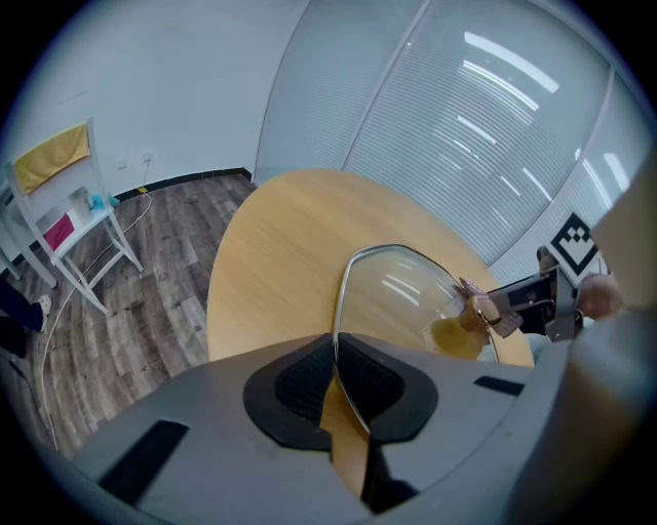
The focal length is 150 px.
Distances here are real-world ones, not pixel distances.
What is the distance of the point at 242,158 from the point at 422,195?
183.1 centimetres

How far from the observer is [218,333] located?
0.085m

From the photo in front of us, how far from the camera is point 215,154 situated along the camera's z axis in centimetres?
120.0

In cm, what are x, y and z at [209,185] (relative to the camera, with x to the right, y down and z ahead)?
(-128.1, -79.4, 129.4)

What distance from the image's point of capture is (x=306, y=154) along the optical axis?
1041mm

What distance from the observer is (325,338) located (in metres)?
0.098

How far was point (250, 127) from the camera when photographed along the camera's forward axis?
1169 millimetres

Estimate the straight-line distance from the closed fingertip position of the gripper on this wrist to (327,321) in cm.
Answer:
1.8

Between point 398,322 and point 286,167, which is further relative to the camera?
point 286,167

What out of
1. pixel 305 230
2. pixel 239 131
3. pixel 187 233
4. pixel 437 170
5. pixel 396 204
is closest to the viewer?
pixel 305 230

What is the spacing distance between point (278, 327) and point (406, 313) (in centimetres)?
13.6

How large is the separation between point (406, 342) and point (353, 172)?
99.9cm

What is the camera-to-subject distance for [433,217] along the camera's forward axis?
2.130ft

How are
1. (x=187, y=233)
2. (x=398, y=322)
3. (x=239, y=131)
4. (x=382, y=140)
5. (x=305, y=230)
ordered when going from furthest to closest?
(x=239, y=131) > (x=187, y=233) > (x=382, y=140) > (x=305, y=230) > (x=398, y=322)

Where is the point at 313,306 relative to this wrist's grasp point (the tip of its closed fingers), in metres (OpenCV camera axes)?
(-0.023, -0.014, 0.019)

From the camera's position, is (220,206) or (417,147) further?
(220,206)

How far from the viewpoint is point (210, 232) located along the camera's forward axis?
3.157 ft

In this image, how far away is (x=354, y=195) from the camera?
37.1cm

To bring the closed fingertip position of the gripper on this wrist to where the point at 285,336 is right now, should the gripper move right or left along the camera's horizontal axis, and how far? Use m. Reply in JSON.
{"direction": "left", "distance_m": 0.041}

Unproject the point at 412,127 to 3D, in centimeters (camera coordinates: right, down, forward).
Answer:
(41.5, -68.3, 59.7)

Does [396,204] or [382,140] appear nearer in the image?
[396,204]

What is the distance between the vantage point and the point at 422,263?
0.249m

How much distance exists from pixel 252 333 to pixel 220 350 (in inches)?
0.95

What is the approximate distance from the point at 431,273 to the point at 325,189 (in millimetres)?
271

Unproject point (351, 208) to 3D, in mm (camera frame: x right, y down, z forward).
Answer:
(41, -104, 301)

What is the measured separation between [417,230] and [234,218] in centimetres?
41.9

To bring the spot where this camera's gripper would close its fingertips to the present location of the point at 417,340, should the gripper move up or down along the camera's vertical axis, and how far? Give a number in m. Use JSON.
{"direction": "down", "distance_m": 0.035}
